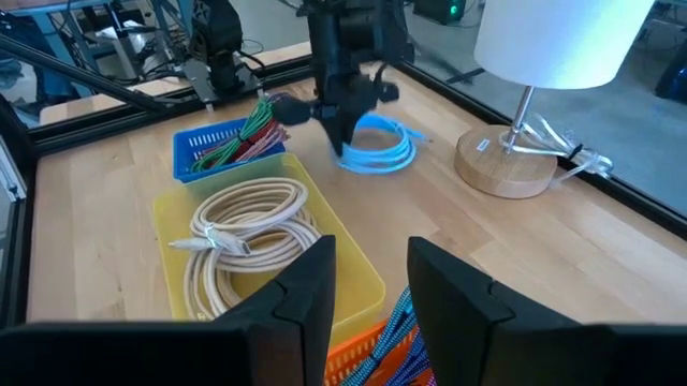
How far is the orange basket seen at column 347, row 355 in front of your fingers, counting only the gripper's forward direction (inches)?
roughly 5.4 inches
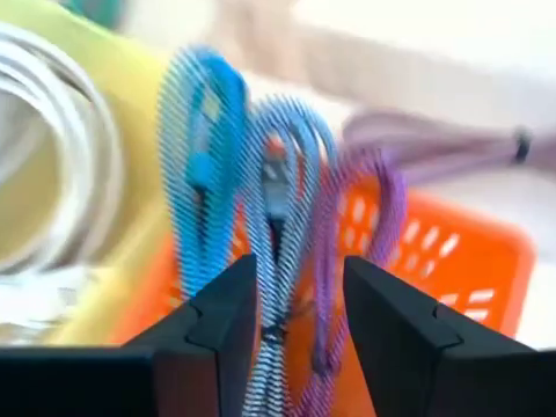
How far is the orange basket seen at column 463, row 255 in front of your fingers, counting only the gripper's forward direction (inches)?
roughly 0.8 inches
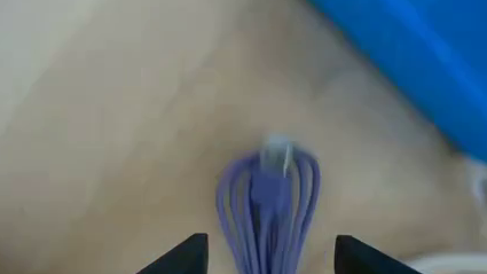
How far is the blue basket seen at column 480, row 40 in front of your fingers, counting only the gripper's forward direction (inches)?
roughly 3.2 inches
